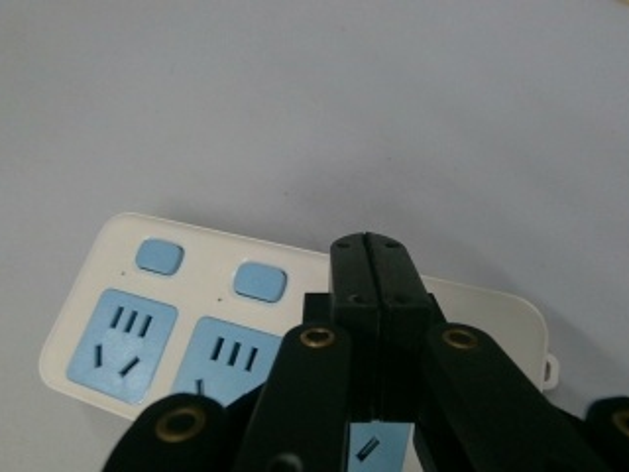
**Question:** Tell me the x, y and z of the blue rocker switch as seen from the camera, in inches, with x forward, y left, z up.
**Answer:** (5.8, 0.8, -0.6)

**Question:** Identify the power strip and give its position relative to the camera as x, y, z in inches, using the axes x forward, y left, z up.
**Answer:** (5.8, 1.6, -1.2)

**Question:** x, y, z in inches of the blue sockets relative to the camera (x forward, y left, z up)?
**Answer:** (5.9, 2.8, -1.5)

